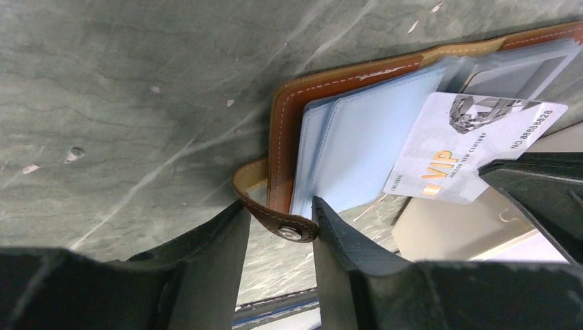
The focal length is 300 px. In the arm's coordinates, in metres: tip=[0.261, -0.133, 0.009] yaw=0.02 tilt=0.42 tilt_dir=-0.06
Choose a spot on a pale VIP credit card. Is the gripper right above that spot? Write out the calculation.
Pale VIP credit card: pixel (474, 130)
Going straight down, the gripper lands at: (278, 201)
Gap right in the picture ≈ 0.089 m
Gap up in the picture ≈ 0.033 m
Picture right, in the arm's axes = (cos(yaw), sin(yaw)) = (cos(0.02), sin(0.02)) = (1.000, 0.020)
Picture up, in the arm's axes = (-sin(yaw), cos(yaw)) = (-0.020, 1.000)
Move = gap right × picture right + gap up × picture up = 0.089 × (1.000, 0.020) + 0.033 × (-0.020, 1.000) = (0.088, 0.035) m
New position = tip + move = (0.261, -0.133) + (0.088, 0.035) = (0.349, -0.098) m
Length of the move = √(0.088² + 0.035²) = 0.095 m
Lined up (within 0.02 m)? 0.095 ≥ 0.02, so no
